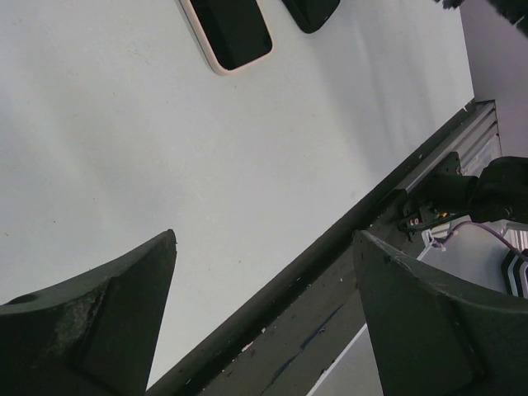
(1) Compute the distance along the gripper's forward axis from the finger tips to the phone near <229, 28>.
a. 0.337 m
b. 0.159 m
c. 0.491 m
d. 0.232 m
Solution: d
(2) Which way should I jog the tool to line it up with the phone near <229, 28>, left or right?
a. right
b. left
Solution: b
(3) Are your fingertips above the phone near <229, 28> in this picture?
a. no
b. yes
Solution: a
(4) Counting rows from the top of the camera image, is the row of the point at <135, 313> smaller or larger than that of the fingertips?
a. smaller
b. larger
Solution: b
